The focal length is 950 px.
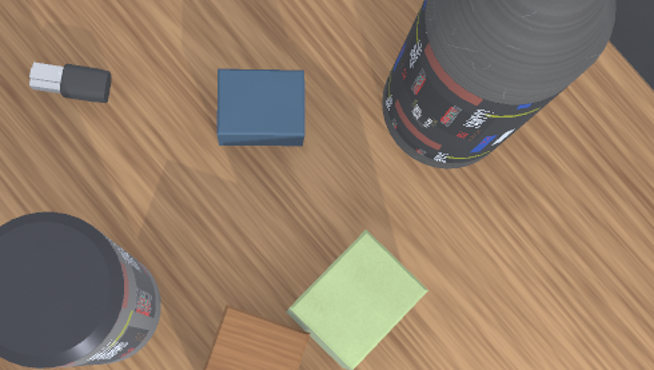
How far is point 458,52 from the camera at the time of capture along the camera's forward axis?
1.090 feet

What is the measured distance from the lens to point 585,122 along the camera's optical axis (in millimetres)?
485

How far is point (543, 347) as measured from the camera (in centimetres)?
46.3

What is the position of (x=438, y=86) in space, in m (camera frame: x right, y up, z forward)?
(0.043, 0.038, 0.370)

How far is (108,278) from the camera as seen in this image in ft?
1.06

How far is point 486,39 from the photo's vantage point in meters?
0.32

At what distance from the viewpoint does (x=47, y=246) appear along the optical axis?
0.32m

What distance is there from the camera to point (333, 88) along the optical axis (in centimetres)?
47.8

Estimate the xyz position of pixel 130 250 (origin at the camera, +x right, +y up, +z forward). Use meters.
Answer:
(-0.094, -0.031, 0.457)

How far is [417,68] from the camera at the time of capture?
0.38 metres
